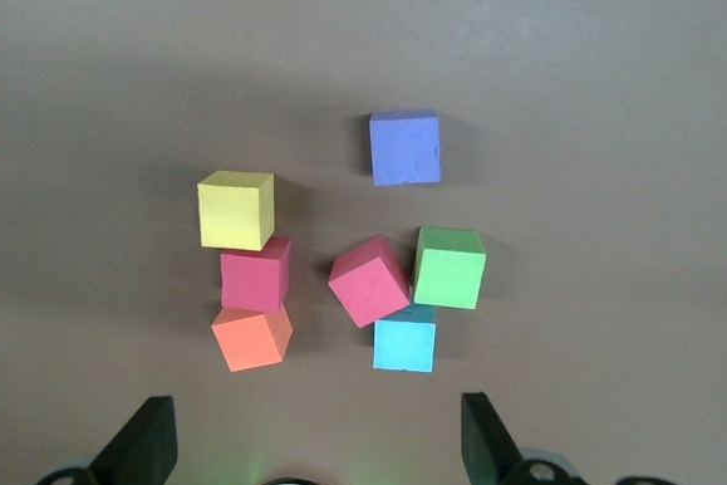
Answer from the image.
Input: Where is the red block at pixel (253,339) relative to the purple block at pixel (406,142) in the image, left or right?
Output: Left
Input: Toward the pink block at pixel (367,278): must the yellow block at pixel (236,201) shift left or right in the frame?
Output: Right
Input: To drag the pink block at pixel (367,278) across to the purple block at pixel (406,142), does it go up or down in the image?
Output: Up
Input: Up or down in the image: which way must the purple block at pixel (406,142) move to reach the red block at pixel (253,339)?
Output: Down
Input: To reach the yellow block at pixel (236,201), which vertical direction in the picture must the red block at pixel (253,339) travel?
Output: Up
